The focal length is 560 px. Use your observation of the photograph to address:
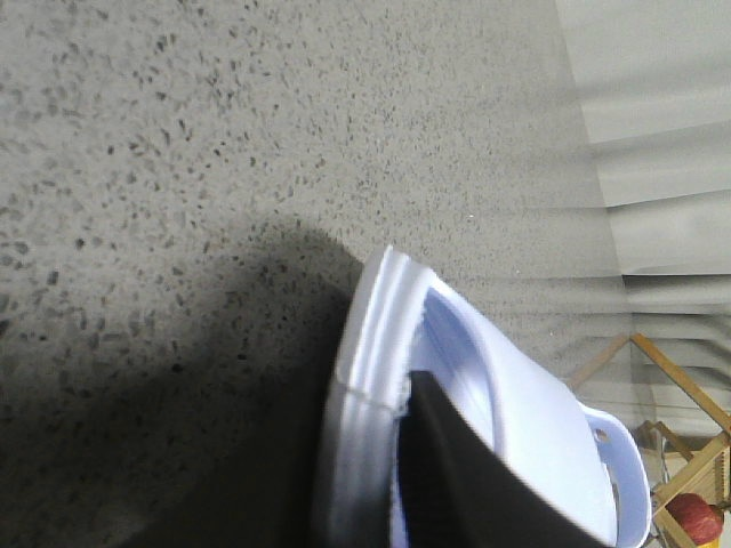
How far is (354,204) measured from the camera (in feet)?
0.627

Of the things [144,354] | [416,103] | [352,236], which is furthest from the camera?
[416,103]

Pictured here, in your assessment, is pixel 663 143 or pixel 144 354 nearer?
pixel 144 354

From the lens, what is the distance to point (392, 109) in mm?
213

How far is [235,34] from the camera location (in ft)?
0.470

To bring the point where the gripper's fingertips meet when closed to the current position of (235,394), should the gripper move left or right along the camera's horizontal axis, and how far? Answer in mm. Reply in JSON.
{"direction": "left", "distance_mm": 33}

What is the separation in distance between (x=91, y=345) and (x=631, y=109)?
63.3 cm

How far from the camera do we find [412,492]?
0.319ft

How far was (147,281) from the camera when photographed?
0.397 feet

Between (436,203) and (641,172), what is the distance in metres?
0.544

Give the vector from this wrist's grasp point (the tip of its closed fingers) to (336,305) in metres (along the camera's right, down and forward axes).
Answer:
(-0.009, -0.016, 0.065)

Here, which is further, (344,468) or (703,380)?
(703,380)

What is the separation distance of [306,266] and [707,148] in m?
0.649

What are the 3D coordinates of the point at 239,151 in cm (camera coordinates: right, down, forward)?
(-3.2, -2.6, 14.4)

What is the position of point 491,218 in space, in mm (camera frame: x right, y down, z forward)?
(69, -18, 310)

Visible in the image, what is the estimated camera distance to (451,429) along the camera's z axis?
0.305ft

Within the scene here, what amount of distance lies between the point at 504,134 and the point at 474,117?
0.157 feet

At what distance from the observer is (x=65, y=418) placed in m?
0.106

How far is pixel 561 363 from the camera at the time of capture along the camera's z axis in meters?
0.451

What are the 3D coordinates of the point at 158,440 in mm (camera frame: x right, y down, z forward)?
(-45, 41, 124)

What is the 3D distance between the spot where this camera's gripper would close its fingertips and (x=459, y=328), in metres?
0.047

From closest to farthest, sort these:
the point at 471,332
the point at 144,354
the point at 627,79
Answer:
the point at 144,354 → the point at 471,332 → the point at 627,79

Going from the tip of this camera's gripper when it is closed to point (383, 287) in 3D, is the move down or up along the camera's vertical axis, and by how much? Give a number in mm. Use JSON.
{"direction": "up", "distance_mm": 26}

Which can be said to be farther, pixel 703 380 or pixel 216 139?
pixel 703 380

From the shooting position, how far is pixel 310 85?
0.170 m

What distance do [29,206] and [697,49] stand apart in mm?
625

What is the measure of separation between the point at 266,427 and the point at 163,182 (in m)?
0.063
